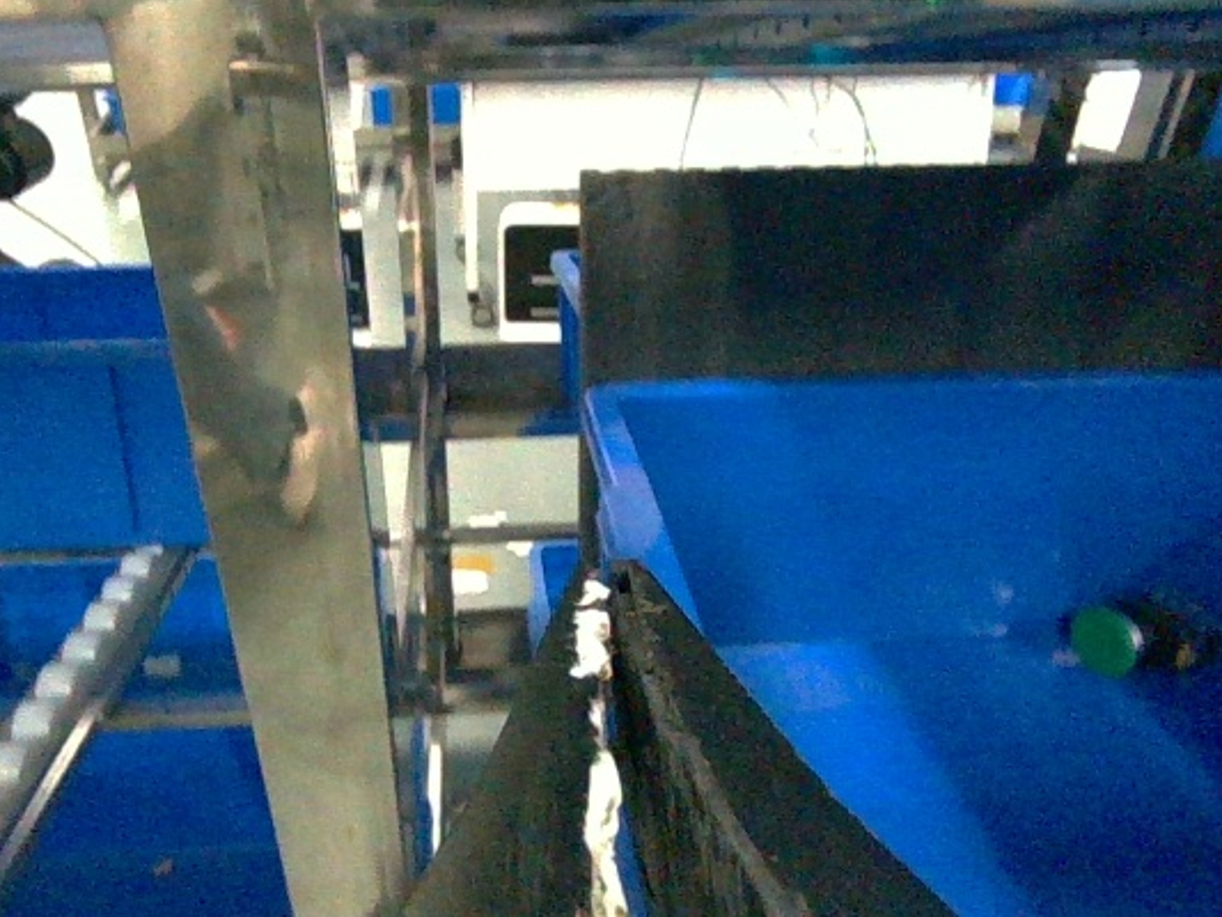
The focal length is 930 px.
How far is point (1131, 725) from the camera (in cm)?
49.3
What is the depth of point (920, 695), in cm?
51.8
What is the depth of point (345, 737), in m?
0.235
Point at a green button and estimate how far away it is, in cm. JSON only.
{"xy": [1108, 640], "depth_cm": 52.3}
